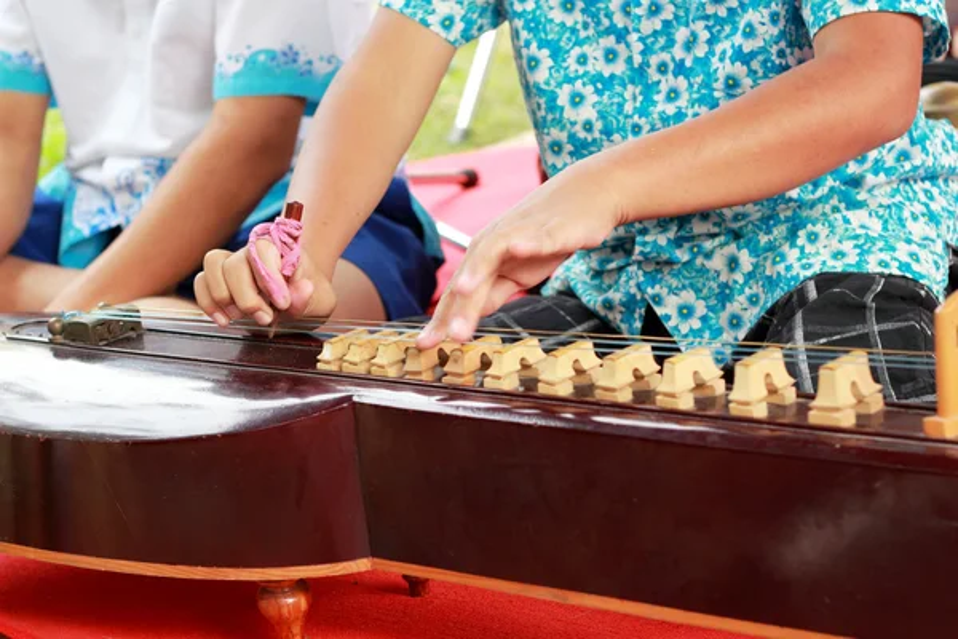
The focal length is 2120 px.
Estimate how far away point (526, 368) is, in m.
1.293
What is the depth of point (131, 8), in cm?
201.8
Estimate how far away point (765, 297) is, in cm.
150.0
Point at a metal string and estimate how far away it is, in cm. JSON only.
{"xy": [498, 333], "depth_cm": 151.0}
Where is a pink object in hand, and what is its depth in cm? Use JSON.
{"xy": [283, 245], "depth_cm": 145.0}
